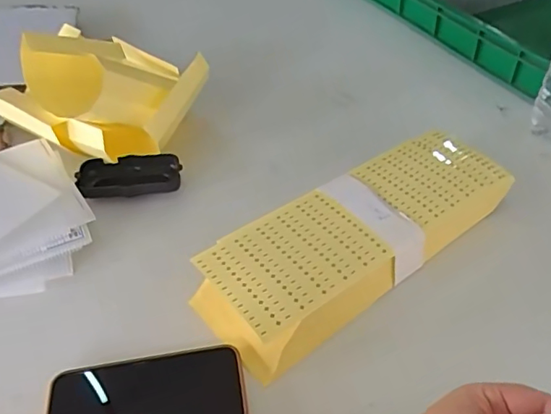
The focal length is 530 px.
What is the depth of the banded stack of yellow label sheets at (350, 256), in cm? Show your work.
Edge pixels: (218, 338), (471, 148)
Actual span: about 32.1 cm
Apparent span = sqrt((471 - 218)^2 + (338 - 148)^2) = 316 px
Distance from the camera = focal length * actual span / apparent span = 530 * 32.1 / 316 = 53.8 cm
